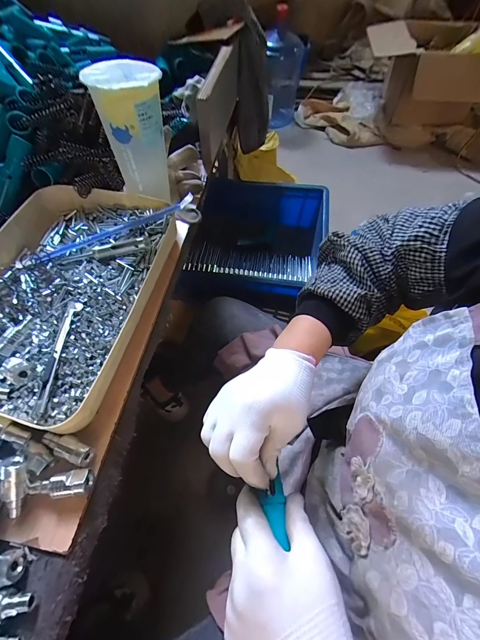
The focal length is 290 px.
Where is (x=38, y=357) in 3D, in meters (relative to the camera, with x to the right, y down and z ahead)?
(-0.219, 0.041, 0.313)

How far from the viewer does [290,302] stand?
73.0 centimetres

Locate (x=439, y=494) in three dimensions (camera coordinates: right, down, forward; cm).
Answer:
(12.8, 11.2, 18.6)

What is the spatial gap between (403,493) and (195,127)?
62.3 cm

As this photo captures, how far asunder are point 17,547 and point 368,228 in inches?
18.87

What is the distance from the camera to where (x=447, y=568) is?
0.544 feet

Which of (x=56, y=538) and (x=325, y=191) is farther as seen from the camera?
(x=325, y=191)

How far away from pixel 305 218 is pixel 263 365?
0.65 meters

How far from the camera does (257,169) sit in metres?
1.20

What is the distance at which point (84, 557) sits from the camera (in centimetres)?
25.9

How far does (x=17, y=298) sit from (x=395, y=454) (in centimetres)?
44.5

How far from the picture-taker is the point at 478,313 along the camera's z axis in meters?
0.21

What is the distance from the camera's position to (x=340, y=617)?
19.6cm

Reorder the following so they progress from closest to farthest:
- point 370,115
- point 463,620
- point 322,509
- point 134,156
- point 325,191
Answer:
point 463,620, point 322,509, point 134,156, point 325,191, point 370,115

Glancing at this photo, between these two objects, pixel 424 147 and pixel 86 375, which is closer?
pixel 86 375

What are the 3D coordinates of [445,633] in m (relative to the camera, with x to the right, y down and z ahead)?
(0.113, 0.173, 0.159)

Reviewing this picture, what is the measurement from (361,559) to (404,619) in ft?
0.13

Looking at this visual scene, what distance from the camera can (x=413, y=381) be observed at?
22.5 centimetres

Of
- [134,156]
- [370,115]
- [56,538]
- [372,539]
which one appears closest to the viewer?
[372,539]

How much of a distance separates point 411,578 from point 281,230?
76.3 cm

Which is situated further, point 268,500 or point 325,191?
point 325,191

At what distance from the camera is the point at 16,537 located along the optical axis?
0.838 ft

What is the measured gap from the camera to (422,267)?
11.35 inches
